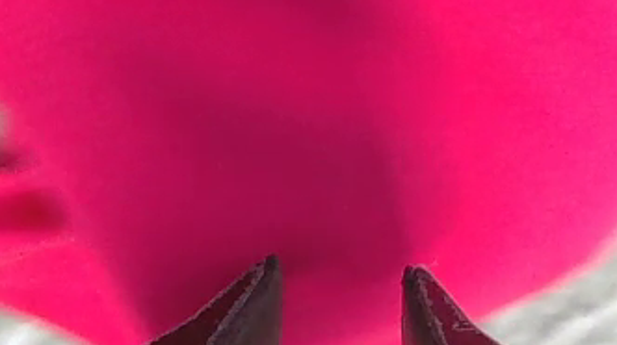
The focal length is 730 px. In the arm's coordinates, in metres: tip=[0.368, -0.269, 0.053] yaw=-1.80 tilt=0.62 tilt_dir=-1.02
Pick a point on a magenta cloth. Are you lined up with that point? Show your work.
Magenta cloth: pixel (357, 12)
Going straight down, the gripper lands at: (304, 236)
Gap right in the picture ≈ 0.016 m
Gap up in the picture ≈ 0.048 m
Picture right, in the arm's axes = (cos(yaw), sin(yaw)) = (cos(-1.80), sin(-1.80)) = (-0.227, -0.974)
Picture up, in the arm's axes = (-sin(yaw), cos(yaw)) = (0.974, -0.227)
Move = gap right × picture right + gap up × picture up = 0.016 × (-0.227, -0.974) + 0.048 × (0.974, -0.227) = (0.043, -0.026) m
New position = tip + move = (0.368, -0.269) + (0.043, -0.026) = (0.411, -0.295) m
Distance to move = √(0.043² + (-0.026)²) = 0.050 m
Lined up (within 0.02 m)? 0.050 ≥ 0.02, so no
